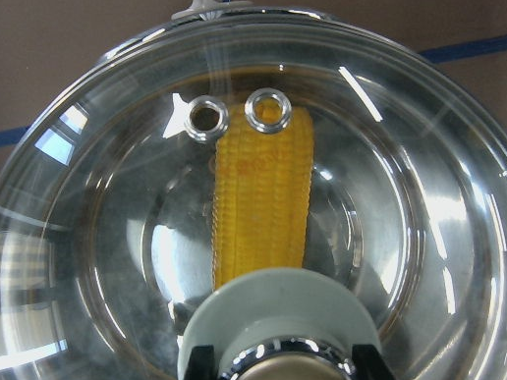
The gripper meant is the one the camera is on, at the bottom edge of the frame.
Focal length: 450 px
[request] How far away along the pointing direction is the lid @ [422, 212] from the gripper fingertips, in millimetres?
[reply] ~87 millimetres.
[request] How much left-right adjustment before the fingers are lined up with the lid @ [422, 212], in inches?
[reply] 3.1 inches to the right.
